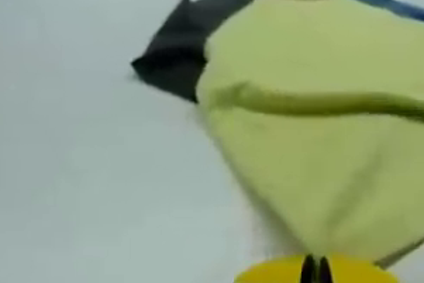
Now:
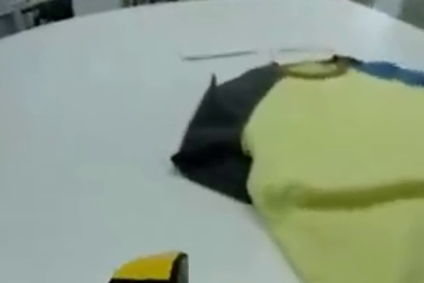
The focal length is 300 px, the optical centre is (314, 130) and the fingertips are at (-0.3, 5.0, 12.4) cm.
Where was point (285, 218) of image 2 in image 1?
[229, 117]
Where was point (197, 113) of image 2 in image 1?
[166, 23]
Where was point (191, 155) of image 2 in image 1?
[151, 60]
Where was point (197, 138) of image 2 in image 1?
[161, 44]
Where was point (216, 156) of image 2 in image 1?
[174, 61]
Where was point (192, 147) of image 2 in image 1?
[154, 52]
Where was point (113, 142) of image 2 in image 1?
[80, 57]
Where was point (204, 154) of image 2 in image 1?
[165, 58]
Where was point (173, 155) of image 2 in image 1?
[135, 60]
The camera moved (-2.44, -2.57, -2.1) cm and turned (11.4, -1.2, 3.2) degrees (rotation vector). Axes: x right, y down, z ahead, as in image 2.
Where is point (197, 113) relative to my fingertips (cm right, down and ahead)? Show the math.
In image 1: (166, 23)
Lens distortion: too large to triangulate
Depth by eye ≈ 31.1 cm
Right of the camera ≈ -12.8 cm
Down from the camera ≈ -1.9 cm
From the fingertips = (right, down, depth) − fingertips = (-12.8, -1.9, 31.1) − (-0.3, 5.0, 12.4) = (-12.5, -6.9, 18.7) cm
Would closing now pinch that exact spot? no
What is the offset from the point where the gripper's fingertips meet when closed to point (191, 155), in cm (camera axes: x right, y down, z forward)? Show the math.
In image 1: (151, 60)
Lens distortion: too large to triangulate
Depth by eye ≈ 25.9 cm
Right of the camera ≈ -11.3 cm
Down from the camera ≈ 2.3 cm
From the fingertips = (right, down, depth) − fingertips = (-11.3, 2.3, 25.9) − (-0.3, 5.0, 12.4) = (-11.0, -2.7, 13.5) cm
Would closing now pinch that exact spot? no
